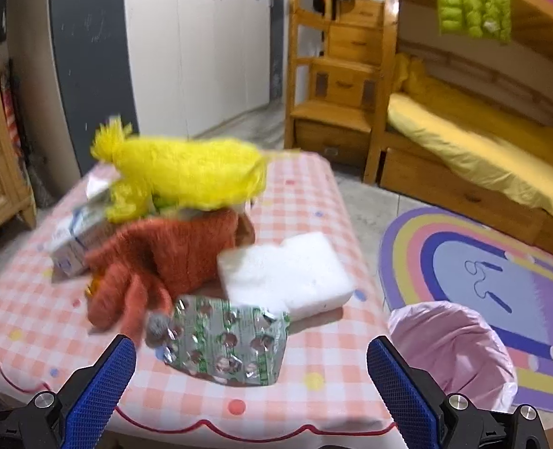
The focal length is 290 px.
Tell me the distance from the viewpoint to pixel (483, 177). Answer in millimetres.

About 1069 mm from the camera.

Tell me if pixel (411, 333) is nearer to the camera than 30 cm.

no

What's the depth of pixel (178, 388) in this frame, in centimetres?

It's about 17.6 cm away.

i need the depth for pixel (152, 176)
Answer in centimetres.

Looks like 21.0 cm.

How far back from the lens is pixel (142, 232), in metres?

The camera is 0.207 m from pixel (142, 232).

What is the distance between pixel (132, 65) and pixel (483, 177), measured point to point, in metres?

Somewhere around 1.667 m.

